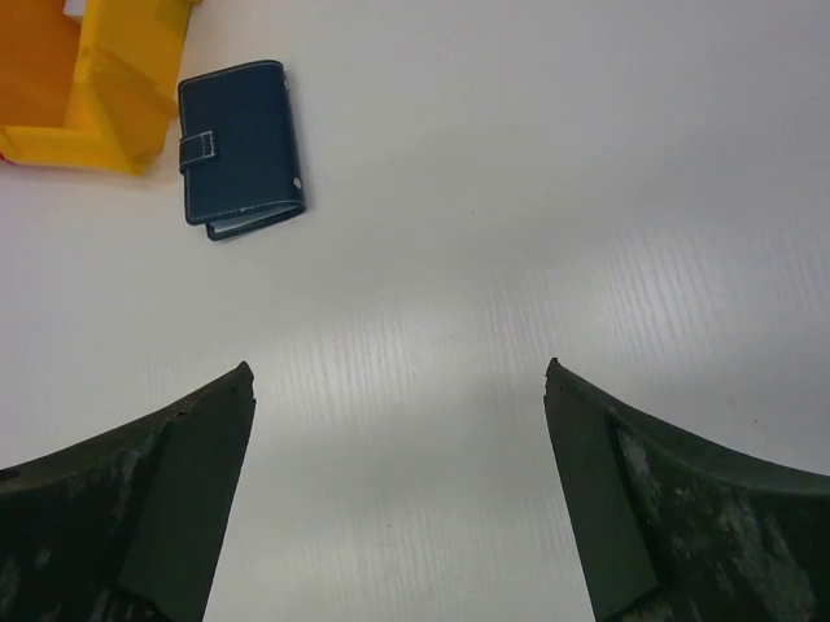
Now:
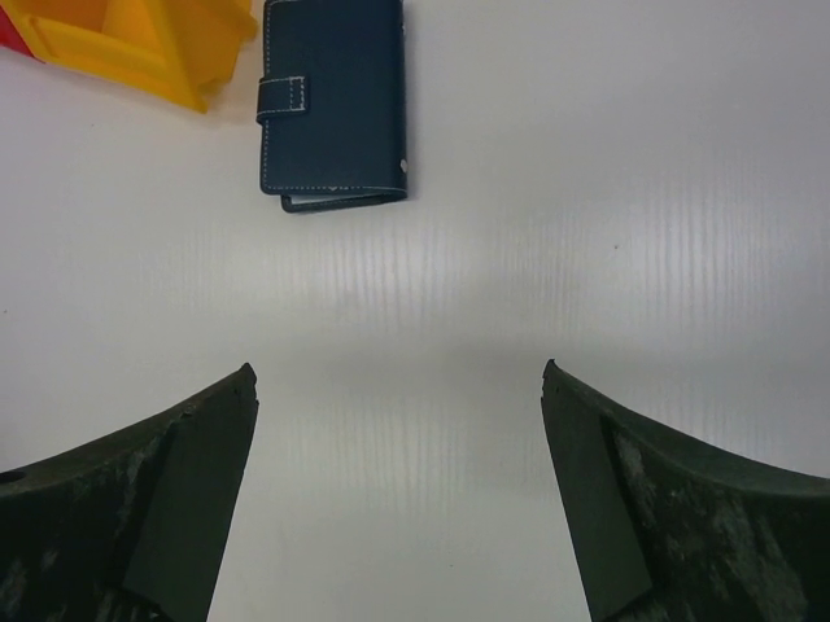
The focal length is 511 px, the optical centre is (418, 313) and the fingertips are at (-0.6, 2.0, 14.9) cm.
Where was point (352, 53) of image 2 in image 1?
[246, 108]
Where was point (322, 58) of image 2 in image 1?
[225, 116]
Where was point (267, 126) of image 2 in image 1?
[188, 173]
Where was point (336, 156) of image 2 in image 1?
[243, 185]
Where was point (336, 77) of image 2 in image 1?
[236, 126]
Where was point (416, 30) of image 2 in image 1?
[297, 86]
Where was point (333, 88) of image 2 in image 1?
[235, 135]
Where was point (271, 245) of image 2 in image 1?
[204, 271]
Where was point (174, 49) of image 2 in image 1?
[109, 127]
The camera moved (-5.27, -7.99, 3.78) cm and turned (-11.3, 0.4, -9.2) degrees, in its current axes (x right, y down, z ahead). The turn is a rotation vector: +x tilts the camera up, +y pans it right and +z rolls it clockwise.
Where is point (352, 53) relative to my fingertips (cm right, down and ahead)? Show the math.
In image 1: (246, 108)
Lens distortion: small
Without the rotation = (246, 108) rotated by (11.3, -0.4, 9.2) degrees = (270, -51)
Disparity in y = -51 - 53 = -104 px
Pixels from centre = -51 - 313 = -364 px
Depth = (focal length * move down - pixels from centre * move ahead) / disparity = (511 * (-7.99) - (-364) * 3.78) / (-104) = (-4082.89 - (-1375.92)) / (-104) = -2706.97 / (-104) = 26.0 cm
Right of the camera ~ -3.4 cm
Down from the camera ~ -13.4 cm
Offset = (right, down, depth) - fingertips = (-3.4, -13.4, 26.0) - (-0.6, 2.0, 14.9) = (-2.8, -15.4, 11.1) cm
Between the fingers? no
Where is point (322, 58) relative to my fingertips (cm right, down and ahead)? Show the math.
In image 1: (225, 116)
Lens distortion: small
Without the rotation = (225, 116) rotated by (11.3, -0.4, 9.2) degrees = (246, -45)
Disparity in y = -45 - 58 = -103 px
Pixels from centre = -45 - 313 = -358 px
Depth = (focal length * move down - pixels from centre * move ahead) / disparity = (511 * (-7.99) - (-358) * 3.78) / (-103) = (-4082.89 - (-1353.24)) / (-103) = -2729.65 / (-103) = 26.5 cm
Right of the camera ~ -5.0 cm
Down from the camera ~ -13.4 cm
Offset = (right, down, depth) - fingertips = (-5.0, -13.4, 26.5) - (-0.6, 2.0, 14.9) = (-4.4, -15.4, 11.6) cm
Between the fingers? no
